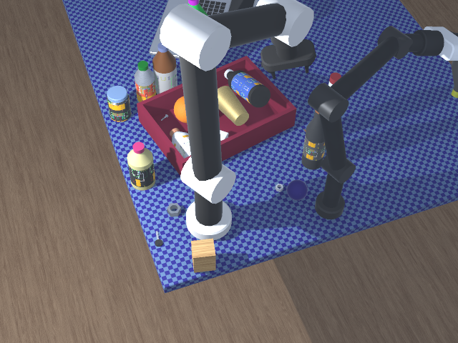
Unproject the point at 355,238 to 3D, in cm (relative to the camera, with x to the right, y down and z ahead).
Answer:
(48.0, 25.4, 267.3)

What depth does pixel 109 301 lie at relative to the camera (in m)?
2.50

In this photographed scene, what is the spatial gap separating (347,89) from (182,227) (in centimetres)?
60.6

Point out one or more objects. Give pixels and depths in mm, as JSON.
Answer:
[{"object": "bottle", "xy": [141, 167], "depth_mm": 1847}, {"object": "jar", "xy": [118, 103], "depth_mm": 2015}]

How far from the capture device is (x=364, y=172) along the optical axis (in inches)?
77.81

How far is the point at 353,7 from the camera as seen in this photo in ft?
7.93

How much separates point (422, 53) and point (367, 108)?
38.5 centimetres

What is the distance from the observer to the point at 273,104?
2.11m

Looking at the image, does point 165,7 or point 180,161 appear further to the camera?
point 165,7

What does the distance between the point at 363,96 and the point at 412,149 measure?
242 millimetres

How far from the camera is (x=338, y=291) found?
253.4 cm

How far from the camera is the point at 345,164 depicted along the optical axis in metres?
1.72

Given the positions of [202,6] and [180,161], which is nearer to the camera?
[180,161]

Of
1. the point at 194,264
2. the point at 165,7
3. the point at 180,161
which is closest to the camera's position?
the point at 194,264

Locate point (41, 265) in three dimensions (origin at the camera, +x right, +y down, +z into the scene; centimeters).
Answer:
(-68.7, 34.6, 258.2)

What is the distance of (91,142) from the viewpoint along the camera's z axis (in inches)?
115.94

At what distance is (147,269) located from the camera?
2579 millimetres

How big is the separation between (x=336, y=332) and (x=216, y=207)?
915 mm
